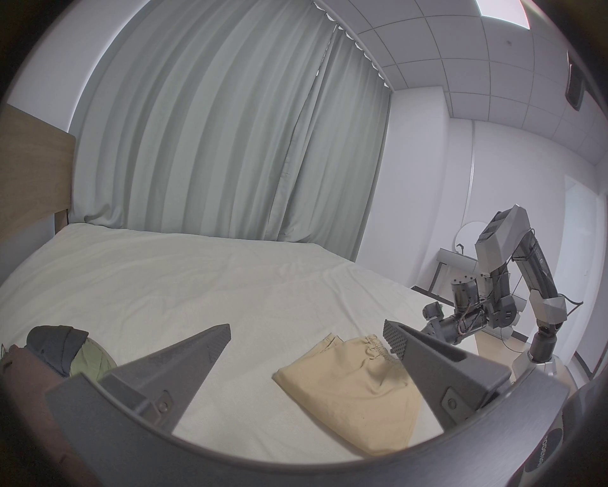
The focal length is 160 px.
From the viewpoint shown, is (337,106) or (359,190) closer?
(337,106)

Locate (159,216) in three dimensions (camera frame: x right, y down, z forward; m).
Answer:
(-0.863, -0.167, 0.777)

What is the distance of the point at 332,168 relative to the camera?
4.924 feet

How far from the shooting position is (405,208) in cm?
183.7

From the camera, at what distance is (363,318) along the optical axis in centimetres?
51.8

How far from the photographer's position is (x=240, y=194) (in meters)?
1.092

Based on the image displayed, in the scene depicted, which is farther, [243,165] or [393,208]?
[393,208]

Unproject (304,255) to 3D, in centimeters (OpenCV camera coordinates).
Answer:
(0.7, 8.0, 116.7)

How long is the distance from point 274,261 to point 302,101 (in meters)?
1.292

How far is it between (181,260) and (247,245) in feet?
1.652

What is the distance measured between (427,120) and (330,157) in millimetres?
1637

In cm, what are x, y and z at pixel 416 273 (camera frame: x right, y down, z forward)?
(154.2, 39.6, 195.4)

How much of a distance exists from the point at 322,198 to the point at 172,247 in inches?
50.63

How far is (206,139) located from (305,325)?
1124 mm

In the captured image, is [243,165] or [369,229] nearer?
[243,165]

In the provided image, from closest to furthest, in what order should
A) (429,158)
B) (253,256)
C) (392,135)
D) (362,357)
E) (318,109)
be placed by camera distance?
(362,357) → (253,256) → (318,109) → (429,158) → (392,135)

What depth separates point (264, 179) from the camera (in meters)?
1.181

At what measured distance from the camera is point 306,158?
51.56 inches

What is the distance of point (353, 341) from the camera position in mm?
365

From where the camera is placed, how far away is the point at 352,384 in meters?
0.253

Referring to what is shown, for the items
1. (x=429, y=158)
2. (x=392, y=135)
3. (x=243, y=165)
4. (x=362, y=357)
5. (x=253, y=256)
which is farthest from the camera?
(x=392, y=135)

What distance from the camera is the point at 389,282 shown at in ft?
3.336

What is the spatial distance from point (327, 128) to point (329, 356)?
1.647 m
